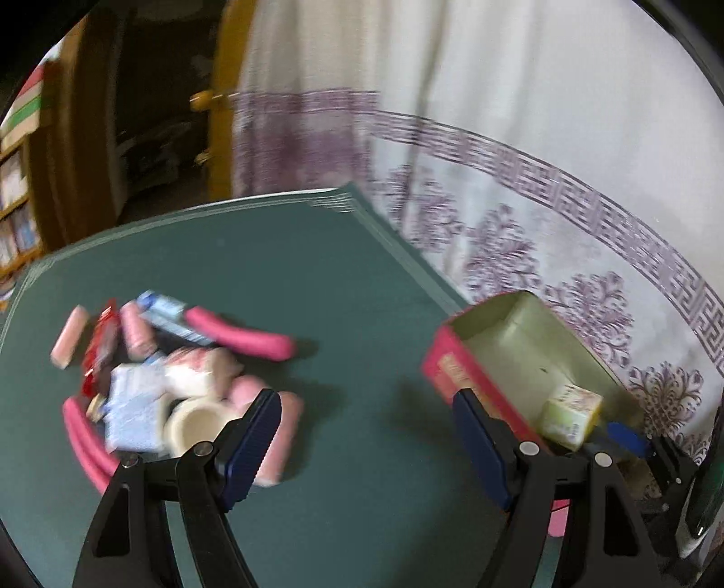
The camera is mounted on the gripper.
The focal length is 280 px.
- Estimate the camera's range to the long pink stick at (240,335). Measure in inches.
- 9.0 inches
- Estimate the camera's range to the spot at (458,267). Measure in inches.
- 15.3 inches
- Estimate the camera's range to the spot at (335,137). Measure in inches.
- 19.1 inches
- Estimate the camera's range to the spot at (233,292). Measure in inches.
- 11.9 inches
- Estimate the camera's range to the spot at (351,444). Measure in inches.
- 8.2 inches
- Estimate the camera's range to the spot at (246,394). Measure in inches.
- 7.1 inches
